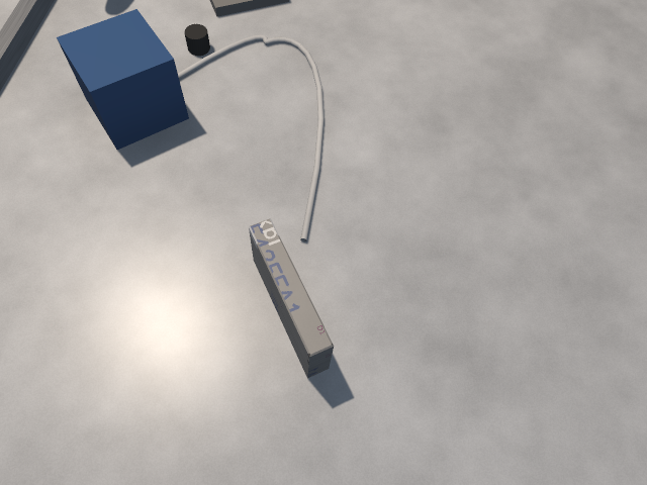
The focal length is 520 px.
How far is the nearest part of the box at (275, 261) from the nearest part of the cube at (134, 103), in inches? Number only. 4.7
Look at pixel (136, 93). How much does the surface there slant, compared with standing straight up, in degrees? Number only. 0
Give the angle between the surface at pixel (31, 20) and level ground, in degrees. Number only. 89
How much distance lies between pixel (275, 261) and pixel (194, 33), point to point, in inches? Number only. 8.2
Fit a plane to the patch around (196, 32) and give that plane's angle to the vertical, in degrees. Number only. 90
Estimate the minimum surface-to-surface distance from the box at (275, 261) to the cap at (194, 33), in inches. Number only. 6.9
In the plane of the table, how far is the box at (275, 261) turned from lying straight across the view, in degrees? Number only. 65
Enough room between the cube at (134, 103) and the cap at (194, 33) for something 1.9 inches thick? No.
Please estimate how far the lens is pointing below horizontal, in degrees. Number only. 61
